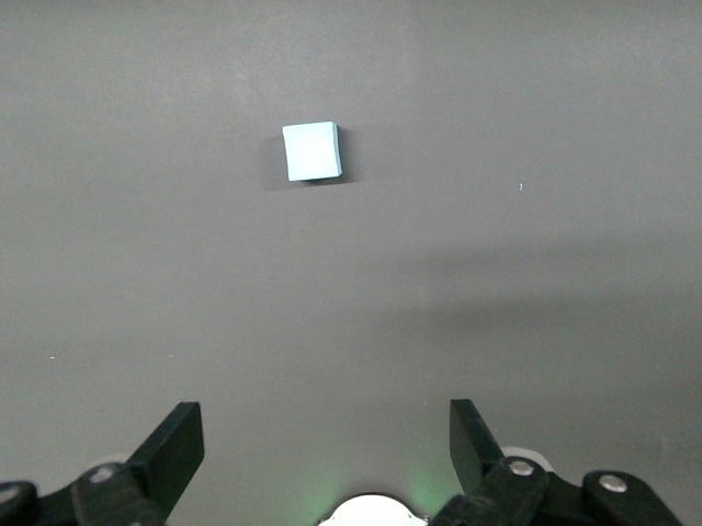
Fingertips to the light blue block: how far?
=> around 38.8 cm
